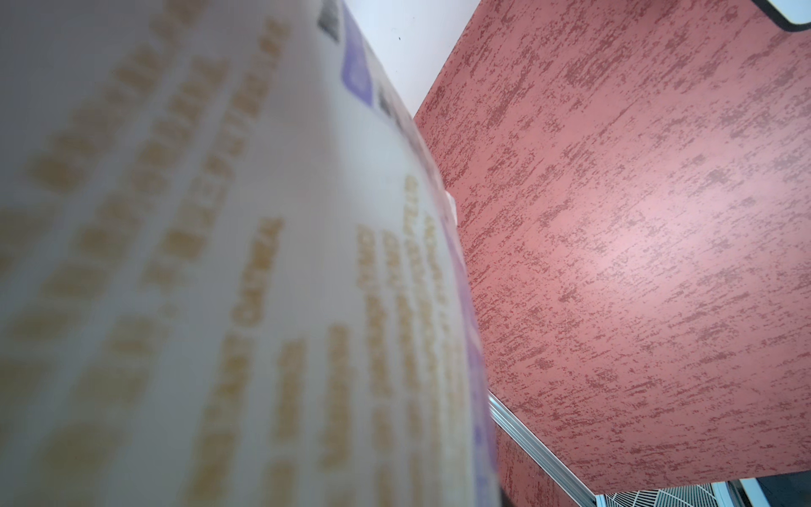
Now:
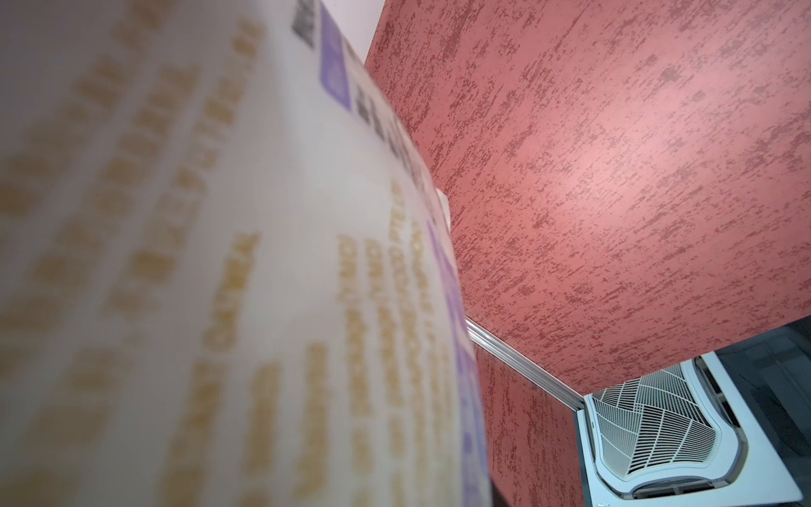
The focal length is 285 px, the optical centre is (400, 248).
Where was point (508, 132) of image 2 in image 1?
[543, 202]
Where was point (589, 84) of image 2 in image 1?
[631, 172]
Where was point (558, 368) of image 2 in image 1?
[570, 456]
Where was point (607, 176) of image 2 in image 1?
[643, 264]
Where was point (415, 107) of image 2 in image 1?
[454, 164]
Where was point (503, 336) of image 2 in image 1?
[513, 407]
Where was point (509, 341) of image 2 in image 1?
[519, 414]
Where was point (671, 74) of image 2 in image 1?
[719, 176]
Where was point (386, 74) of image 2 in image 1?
[431, 131]
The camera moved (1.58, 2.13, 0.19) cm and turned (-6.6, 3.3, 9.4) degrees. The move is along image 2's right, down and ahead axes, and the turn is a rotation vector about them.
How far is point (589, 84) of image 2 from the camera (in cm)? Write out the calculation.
In image 1: (631, 172)
Lens distortion: small, but non-square pixels can throw off triangulation
Depth ≈ 46.6 cm
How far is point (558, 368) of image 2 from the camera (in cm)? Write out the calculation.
In image 1: (570, 456)
Lens distortion: small, but non-square pixels can throw off triangulation
Depth ≈ 82.0 cm
